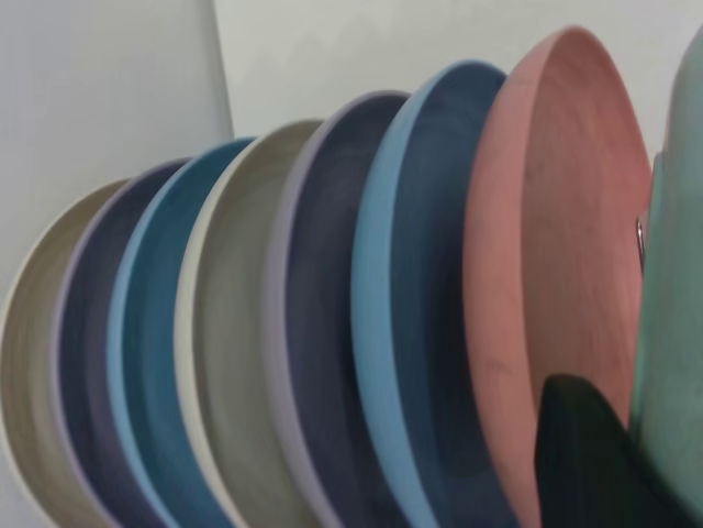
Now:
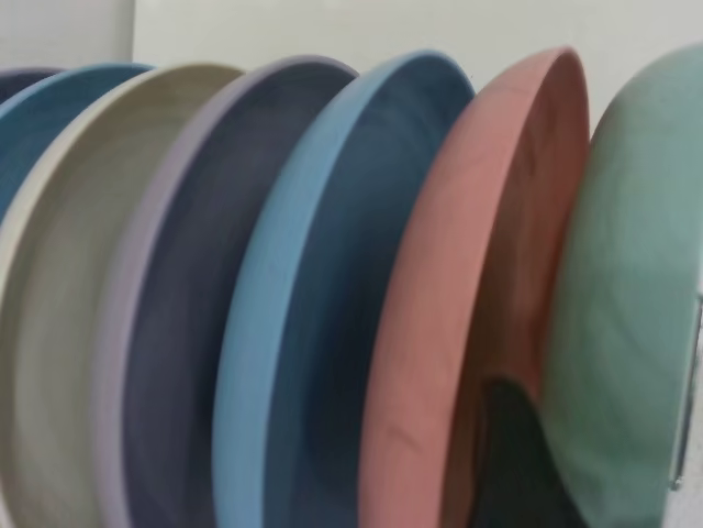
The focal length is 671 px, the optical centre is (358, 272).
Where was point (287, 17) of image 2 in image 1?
[346, 50]
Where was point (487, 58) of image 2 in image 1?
[531, 42]
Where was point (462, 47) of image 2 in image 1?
[507, 37]
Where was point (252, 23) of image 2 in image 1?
[318, 64]
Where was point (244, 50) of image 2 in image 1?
[317, 89]
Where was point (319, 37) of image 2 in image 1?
[378, 62]
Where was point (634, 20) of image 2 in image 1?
out of view
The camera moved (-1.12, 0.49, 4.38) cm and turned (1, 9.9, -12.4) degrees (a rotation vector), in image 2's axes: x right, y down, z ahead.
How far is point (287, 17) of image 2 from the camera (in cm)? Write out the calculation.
In image 1: (346, 50)
Lens distortion: small
Without the rotation = (346, 50) rotated by (-1, -9.9, 12.4) degrees = (277, 50)
Parallax in y = 50 - 17 = 33 px
Pixels from centre = 50 - 272 = -222 px
Depth = (focal length × move down - pixels from centre × move ahead) / parallax = (671 × 0.49 - (-222) × 4.38) / 33 = (328.79 - (-972.36)) / 33 = 1301.15 / 33 = 39.4 cm
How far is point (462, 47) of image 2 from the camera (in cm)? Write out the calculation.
In image 1: (507, 37)
Lens distortion: small
Without the rotation = (507, 37) rotated by (-1, -9.9, 12.4) degrees = (433, 80)
Parallax in y = 80 - 47 = 33 px
Pixels from centre = 80 - 272 = -192 px
Depth = (focal length × move down - pixels from centre × move ahead) / parallax = (671 × 0.49 - (-192) × 4.38) / 33 = (328.79 - (-840.96)) / 33 = 1169.75 / 33 = 35.4 cm
